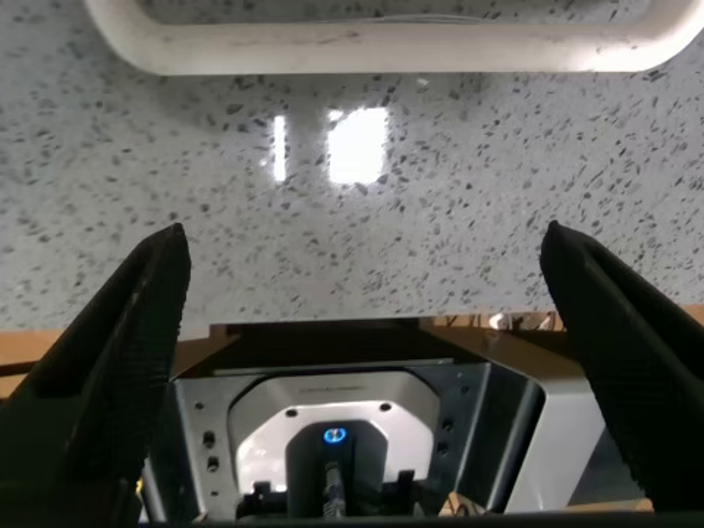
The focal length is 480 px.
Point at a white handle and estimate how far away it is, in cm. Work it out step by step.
Pixel: (348, 46)
Endpoints: (104, 37), (693, 37)
Apparent size = 693 - 104 = 589 px
Real size ≈ 14.2 cm
Distance = focal length * real size / apparent size = 480 * 14.2 / 589 = 11.6 cm
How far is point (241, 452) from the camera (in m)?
0.316
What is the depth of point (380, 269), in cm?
19.6
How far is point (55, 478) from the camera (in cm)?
6.0
